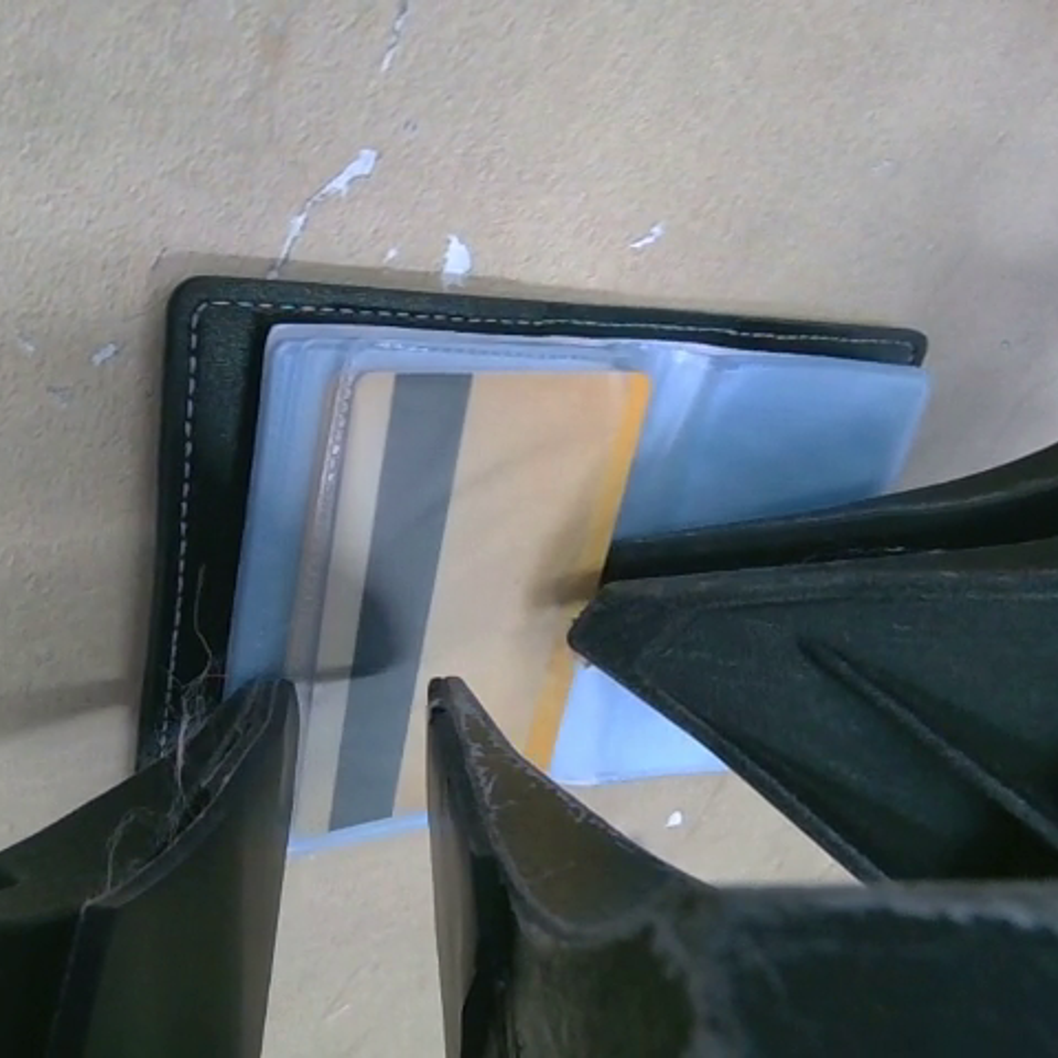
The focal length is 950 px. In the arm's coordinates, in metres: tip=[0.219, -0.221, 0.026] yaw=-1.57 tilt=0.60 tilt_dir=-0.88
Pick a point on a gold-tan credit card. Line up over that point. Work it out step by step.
Gold-tan credit card: at (519, 532)
Going straight down, the gripper lands at: (338, 675)
Error right in the image ≈ 0.033 m
Error up in the image ≈ 0.019 m
Image right, in the arm's axes = (cos(yaw), sin(yaw)) = (cos(-1.57), sin(-1.57)) = (0.001, -1.000)
Image up, in the arm's axes = (-sin(yaw), cos(yaw)) = (1.000, 0.001)
Move = error right × image right + error up × image up = 0.033 × (0.001, -1.000) + 0.019 × (1.000, 0.001) = (0.019, -0.033) m
Goal = tip + move = (0.219, -0.221) + (0.019, -0.033) = (0.238, -0.254) m
Distance to move = √(0.019² + (-0.033)²) = 0.038 m
Already lined up (within 0.02 m)? 0.038 ≥ 0.02, so no
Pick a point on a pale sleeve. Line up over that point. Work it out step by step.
Pale sleeve: at (781, 430)
Going straight down, the gripper lands at: (338, 675)
Error right in the image ≈ 0.091 m
Error up in the image ≈ 0.028 m
Image right, in the arm's axes = (cos(yaw), sin(yaw)) = (cos(-1.57), sin(-1.57)) = (0.001, -1.000)
Image up, in the arm's axes = (-sin(yaw), cos(yaw)) = (1.000, 0.001)
Move = error right × image right + error up × image up = 0.091 × (0.001, -1.000) + 0.028 × (1.000, 0.001) = (0.028, -0.091) m
Goal = tip + move = (0.219, -0.221) + (0.028, -0.091) = (0.247, -0.312) m
Distance to move = √(0.028² + (-0.091)²) = 0.095 m
Already lined up (within 0.02 m)? 0.095 ≥ 0.02, so no
